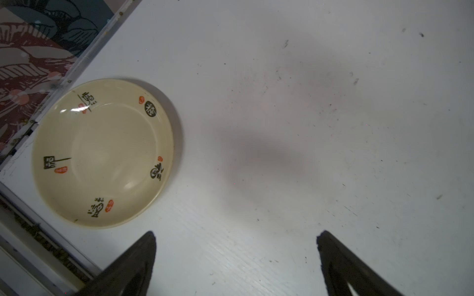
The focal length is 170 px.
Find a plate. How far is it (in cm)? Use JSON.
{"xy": [104, 146], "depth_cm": 19.7}
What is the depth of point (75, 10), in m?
0.226
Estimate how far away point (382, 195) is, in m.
0.193
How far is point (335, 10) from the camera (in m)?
0.217
